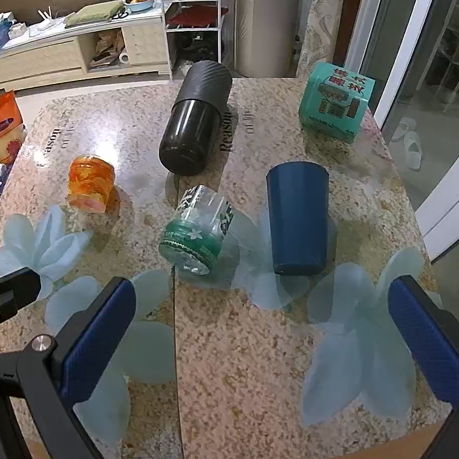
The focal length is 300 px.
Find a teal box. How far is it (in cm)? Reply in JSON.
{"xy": [335, 100], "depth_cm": 39.8}
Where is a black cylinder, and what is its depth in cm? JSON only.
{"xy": [194, 118], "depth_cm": 37.8}
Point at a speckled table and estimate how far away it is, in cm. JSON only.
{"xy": [262, 372], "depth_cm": 27.4}
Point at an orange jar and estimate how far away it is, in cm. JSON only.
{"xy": [92, 184], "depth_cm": 32.4}
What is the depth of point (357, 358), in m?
0.285
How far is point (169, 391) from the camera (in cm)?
25.2
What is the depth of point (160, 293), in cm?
31.4
